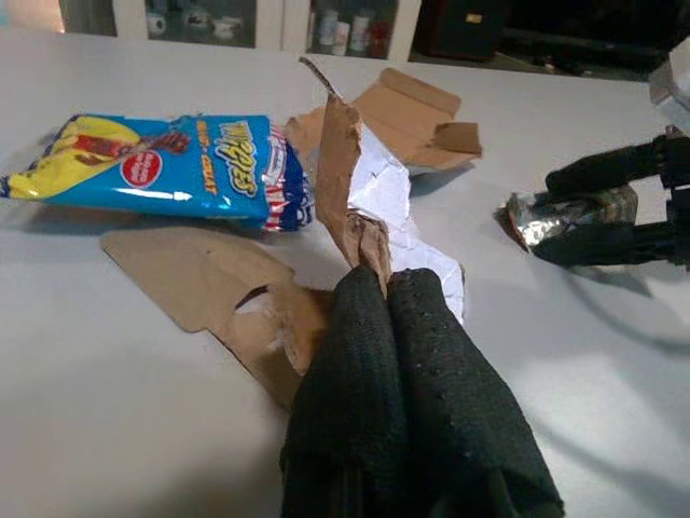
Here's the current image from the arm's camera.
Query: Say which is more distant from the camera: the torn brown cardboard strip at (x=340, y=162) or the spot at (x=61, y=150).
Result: The spot at (x=61, y=150).
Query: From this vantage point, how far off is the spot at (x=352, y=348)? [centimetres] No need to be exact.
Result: 7 centimetres.
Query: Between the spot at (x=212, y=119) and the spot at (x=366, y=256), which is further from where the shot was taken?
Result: The spot at (x=212, y=119).
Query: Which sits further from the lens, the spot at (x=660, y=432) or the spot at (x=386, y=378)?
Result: The spot at (x=660, y=432).
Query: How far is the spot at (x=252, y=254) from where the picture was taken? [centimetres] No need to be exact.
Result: 22 centimetres.
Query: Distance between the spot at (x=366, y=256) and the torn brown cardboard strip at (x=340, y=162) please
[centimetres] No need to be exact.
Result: 3 centimetres.
